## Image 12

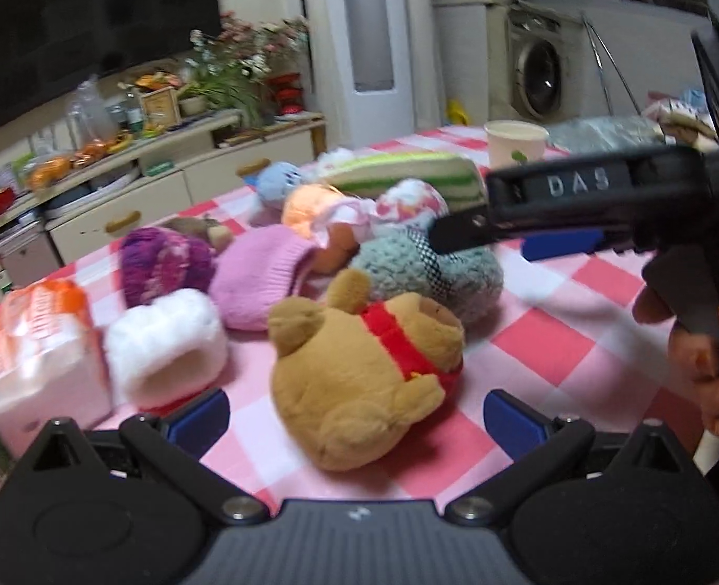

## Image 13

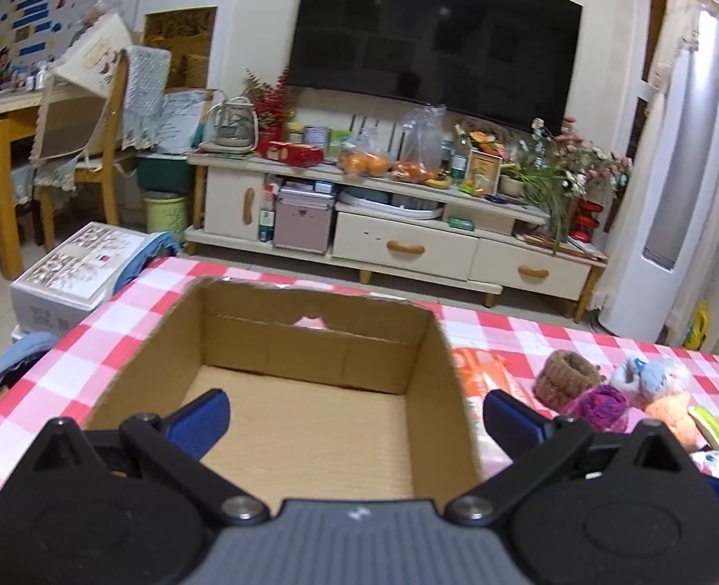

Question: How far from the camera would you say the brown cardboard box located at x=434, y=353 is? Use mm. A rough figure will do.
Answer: 295 millimetres.

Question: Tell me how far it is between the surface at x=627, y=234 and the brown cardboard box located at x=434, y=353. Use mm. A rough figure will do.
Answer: 1441 millimetres.

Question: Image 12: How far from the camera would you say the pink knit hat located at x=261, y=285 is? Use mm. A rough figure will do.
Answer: 253 millimetres.

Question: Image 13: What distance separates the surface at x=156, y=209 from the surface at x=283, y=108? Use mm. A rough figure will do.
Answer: 662 millimetres.

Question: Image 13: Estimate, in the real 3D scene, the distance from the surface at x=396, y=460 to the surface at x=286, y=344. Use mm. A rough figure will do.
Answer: 138 millimetres.

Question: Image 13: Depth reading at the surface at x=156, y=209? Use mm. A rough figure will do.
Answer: 1436 millimetres.

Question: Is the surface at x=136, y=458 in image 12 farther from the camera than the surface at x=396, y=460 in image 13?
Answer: Nope.

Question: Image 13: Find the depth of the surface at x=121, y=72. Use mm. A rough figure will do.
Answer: 1018 millimetres.

